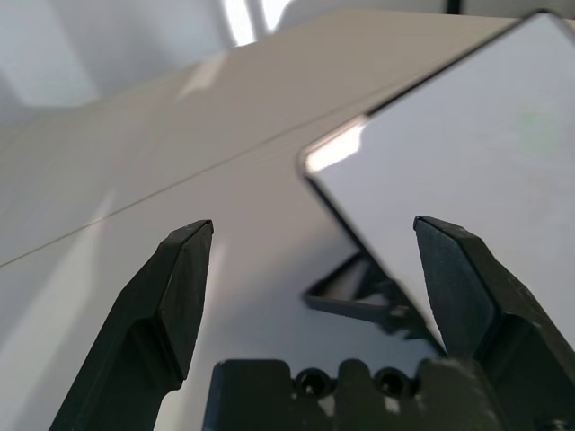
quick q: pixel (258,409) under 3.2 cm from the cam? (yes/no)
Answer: No.
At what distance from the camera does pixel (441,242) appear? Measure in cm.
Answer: 10.9 cm from the camera.
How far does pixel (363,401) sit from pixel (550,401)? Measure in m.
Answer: Estimated: 0.042 m.
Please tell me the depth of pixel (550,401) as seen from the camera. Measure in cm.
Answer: Somewhere near 6.9 cm.
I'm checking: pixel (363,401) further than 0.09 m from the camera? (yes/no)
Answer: No.
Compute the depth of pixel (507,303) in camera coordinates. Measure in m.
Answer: Pixel (507,303) sits about 0.081 m away.
